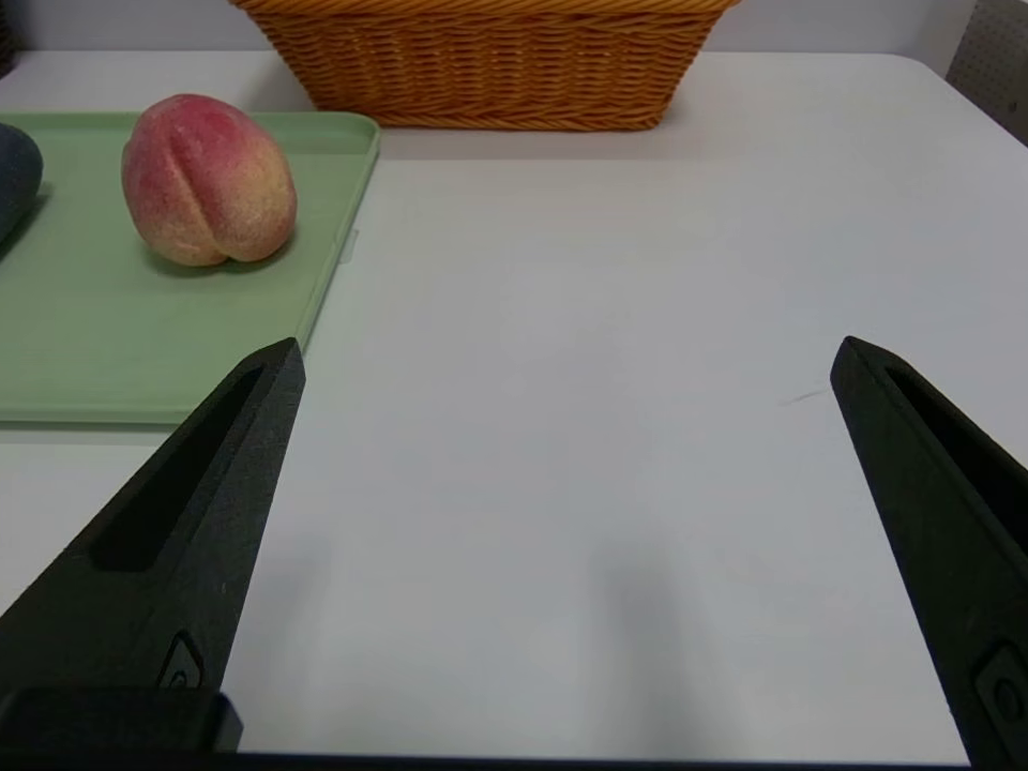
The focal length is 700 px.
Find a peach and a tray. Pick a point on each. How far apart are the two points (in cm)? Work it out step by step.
Peach: at (207, 172), depth ≈ 28.7 cm
Tray: at (93, 335), depth ≈ 29.4 cm
Difference in the image plane ≈ 8.5 cm
Depth difference = 29.4 - 28.7 = 0.7 cm
Straight-line distance = √(difference in the image plane² + depth difference²) = √(8.5² + 0.7²) = 8.5 cm
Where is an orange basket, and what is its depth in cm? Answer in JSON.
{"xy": [564, 65], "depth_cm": 41.0}
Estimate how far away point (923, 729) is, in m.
0.18
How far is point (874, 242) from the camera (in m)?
0.35
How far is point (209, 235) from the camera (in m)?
0.30
